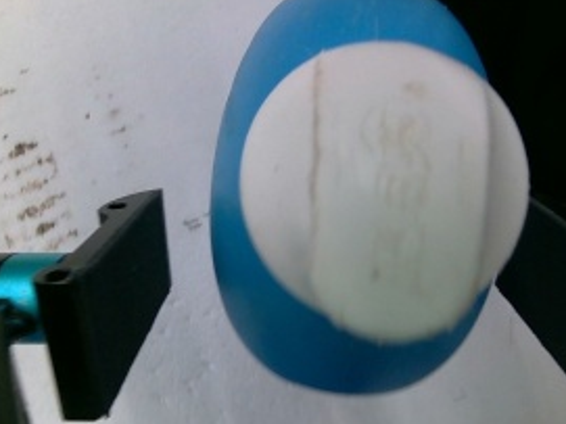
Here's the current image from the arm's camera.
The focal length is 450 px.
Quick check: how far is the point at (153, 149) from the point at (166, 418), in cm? ~14.2 centimeters
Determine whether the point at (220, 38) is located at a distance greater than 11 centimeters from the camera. yes
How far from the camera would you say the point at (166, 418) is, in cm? ~23.7 centimeters
